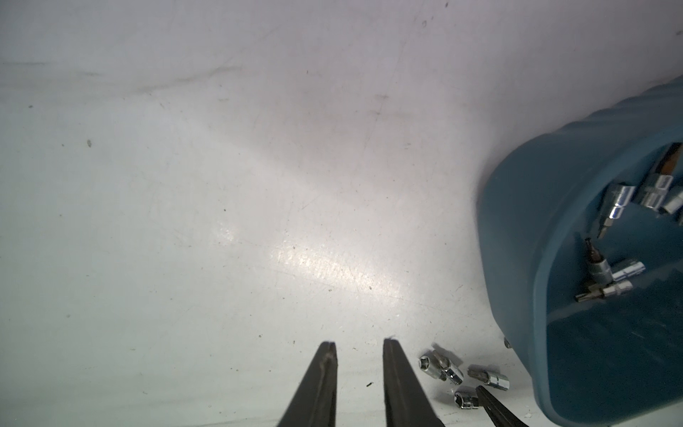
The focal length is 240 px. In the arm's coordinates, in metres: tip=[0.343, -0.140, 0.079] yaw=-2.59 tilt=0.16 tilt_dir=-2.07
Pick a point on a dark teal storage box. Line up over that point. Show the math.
Dark teal storage box: pixel (601, 352)
Going straight down, the gripper lands at: (332, 256)
Gap right in the image ≈ 0.174 m
Gap up in the image ≈ -0.058 m
Image right, in the arm's axes = (cos(yaw), sin(yaw)) = (cos(-2.59), sin(-2.59)) = (-0.852, -0.524)
Image up, in the arm's axes = (-sin(yaw), cos(yaw)) = (0.524, -0.852)
Move = gap right × image right + gap up × image up = 0.174 × (-0.852, -0.524) + (-0.058) × (0.524, -0.852) = (-0.179, -0.042) m
Target = tip + move = (0.343, -0.140) + (-0.179, -0.042) = (0.164, -0.182) m
Length of the move = √((-0.179)² + (-0.042)²) = 0.184 m
Lined up before the move (within 0.02 m)? 0.184 ≥ 0.02, so no
